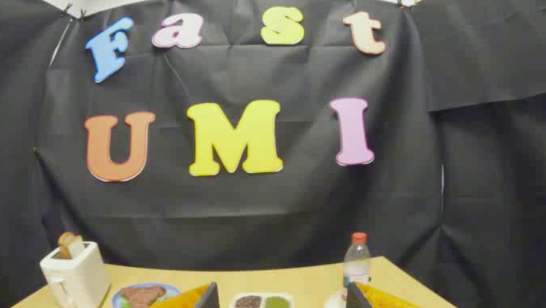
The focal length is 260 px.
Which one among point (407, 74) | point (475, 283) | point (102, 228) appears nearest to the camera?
point (475, 283)

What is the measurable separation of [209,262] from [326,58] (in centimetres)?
105.8

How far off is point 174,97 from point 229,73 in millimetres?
244

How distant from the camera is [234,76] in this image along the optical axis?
0.995 meters

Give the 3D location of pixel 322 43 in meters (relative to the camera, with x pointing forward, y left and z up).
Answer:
(1.044, -0.209, 0.567)

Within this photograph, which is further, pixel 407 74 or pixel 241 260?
pixel 407 74

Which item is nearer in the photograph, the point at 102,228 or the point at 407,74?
the point at 102,228

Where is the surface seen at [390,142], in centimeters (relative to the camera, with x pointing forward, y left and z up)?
(98.1, -47.7, 5.9)

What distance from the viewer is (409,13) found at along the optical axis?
1.027 metres

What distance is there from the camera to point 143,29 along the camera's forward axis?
3.212 feet

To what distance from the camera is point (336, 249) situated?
3.031 feet

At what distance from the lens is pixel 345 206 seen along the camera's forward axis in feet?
3.120

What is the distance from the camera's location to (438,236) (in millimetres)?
869

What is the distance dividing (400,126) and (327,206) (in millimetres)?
483

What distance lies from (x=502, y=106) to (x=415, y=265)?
821 mm

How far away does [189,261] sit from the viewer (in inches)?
33.77

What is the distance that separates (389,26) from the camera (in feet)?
3.428

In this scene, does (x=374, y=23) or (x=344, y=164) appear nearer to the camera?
(x=344, y=164)

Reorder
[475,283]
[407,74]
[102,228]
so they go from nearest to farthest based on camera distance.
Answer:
[475,283] < [102,228] < [407,74]

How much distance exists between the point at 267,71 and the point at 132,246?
96.6 centimetres

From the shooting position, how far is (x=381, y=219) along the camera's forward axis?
3.089ft

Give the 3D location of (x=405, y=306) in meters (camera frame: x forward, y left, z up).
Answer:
(0.090, -0.062, -0.083)

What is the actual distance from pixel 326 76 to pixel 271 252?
826mm
